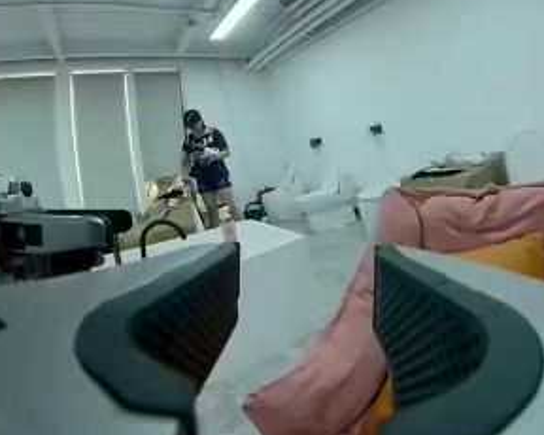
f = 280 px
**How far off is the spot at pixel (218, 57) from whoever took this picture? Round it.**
~421 cm.

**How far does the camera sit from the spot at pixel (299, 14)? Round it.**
~275 cm.

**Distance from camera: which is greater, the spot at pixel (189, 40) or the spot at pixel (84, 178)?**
The spot at pixel (84, 178).

